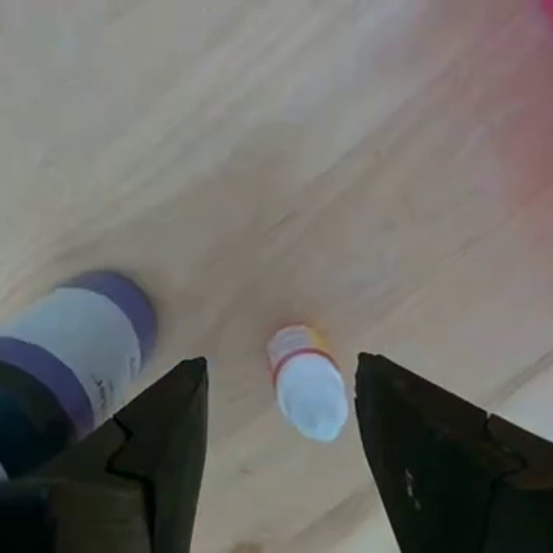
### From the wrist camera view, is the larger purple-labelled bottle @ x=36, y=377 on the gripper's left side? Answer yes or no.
Yes.

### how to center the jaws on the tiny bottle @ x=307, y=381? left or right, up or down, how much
0.008 metres to the right, then 0.009 metres down.

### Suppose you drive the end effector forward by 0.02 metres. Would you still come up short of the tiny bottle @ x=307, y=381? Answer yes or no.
No.

